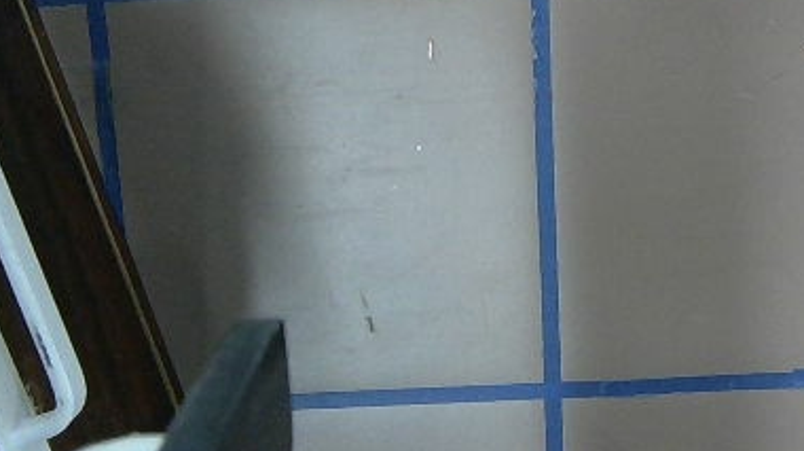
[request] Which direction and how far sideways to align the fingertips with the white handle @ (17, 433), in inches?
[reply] 8.2 left
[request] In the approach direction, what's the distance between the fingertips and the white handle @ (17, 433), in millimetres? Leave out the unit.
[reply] 197
